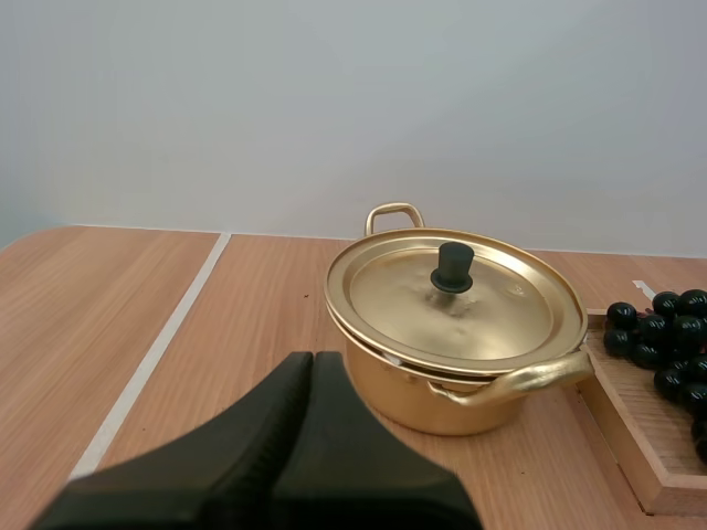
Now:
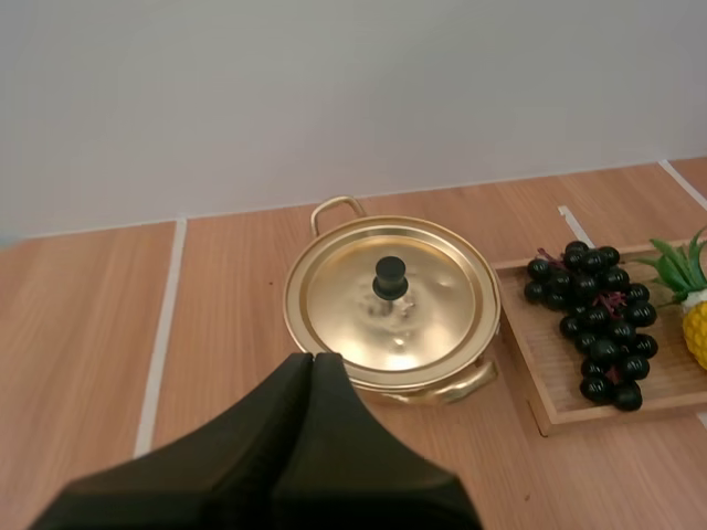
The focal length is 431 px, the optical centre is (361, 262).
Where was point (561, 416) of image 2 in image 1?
[676, 479]
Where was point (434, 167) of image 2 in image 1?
[496, 221]
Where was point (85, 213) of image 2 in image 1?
[135, 208]
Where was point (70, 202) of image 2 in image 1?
[125, 192]
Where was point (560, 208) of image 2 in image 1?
[635, 281]
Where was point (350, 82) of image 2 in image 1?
[426, 110]
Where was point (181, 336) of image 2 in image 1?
[195, 326]
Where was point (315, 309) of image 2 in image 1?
[359, 292]
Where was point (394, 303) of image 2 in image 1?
[456, 296]
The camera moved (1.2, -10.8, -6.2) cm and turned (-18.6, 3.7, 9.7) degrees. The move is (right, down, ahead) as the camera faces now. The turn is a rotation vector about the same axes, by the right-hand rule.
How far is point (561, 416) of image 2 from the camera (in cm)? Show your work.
In image 1: (676, 479)
Lens distortion: small
Without the rotation = (676, 479) rotated by (18.6, -3.7, -9.7) degrees = (630, 273)
Parallax in y = 273 − 416 = -143 px
Pixels from centre = 273 − 262 = 11 px
Depth = (focal length × move down − pixels from centre × move ahead) / parallax = (431 × (-10.8) − 11 × (-6.2)) / (-143) = (-4654.8 − (-68.2)) / (-143) = -4586.6 / (-143) = 32.1 cm
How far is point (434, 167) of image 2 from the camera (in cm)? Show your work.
In image 1: (496, 221)
Lens distortion: small
Without the rotation = (496, 221) rotated by (18.6, -3.7, -9.7) degrees = (456, 50)
Parallax in y = 50 − 167 = -117 px
Pixels from centre = 50 − 262 = -212 px
Depth = (focal length × move down − pixels from centre × move ahead) / parallax = (431 × (-10.8) − (-212) × (-6.2)) / (-117) = (-4654.8 − 1314.4) / (-117) = -5969.2 / (-117) = 51.0 cm
